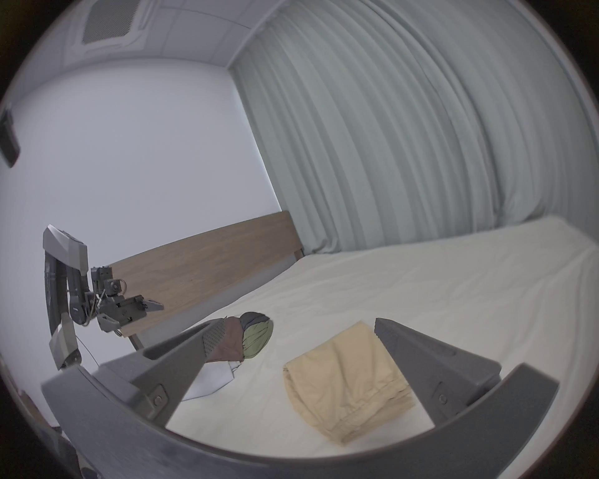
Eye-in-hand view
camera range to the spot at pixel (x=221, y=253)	40.6 in
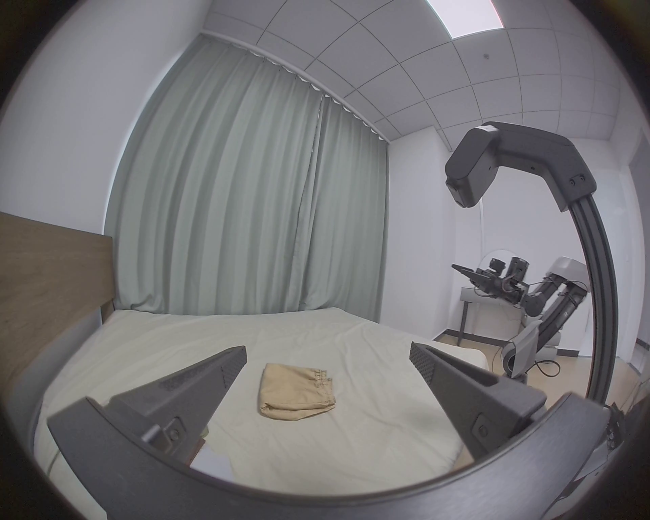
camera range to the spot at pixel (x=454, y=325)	82.4 in
